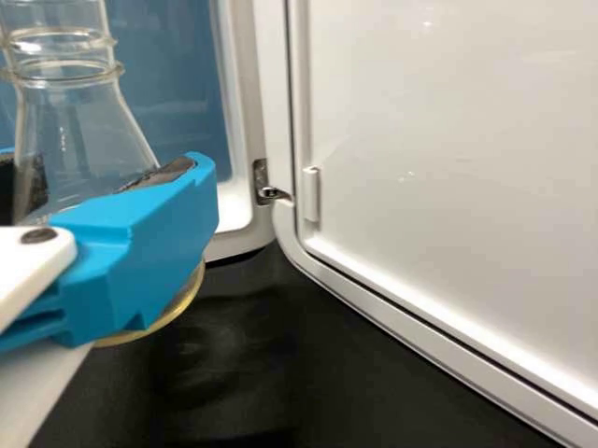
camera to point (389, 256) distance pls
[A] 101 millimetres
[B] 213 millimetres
[B]
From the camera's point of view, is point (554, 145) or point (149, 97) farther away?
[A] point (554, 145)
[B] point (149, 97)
[B]
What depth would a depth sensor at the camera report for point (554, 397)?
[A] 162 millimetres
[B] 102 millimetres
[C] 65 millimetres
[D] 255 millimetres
[A]
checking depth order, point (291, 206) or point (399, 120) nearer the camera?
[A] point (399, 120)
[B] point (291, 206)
[A]
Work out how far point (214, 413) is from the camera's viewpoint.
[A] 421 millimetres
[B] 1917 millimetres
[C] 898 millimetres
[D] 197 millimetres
[D]
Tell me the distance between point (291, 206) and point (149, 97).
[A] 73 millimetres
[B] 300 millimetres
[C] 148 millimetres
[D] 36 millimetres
[C]
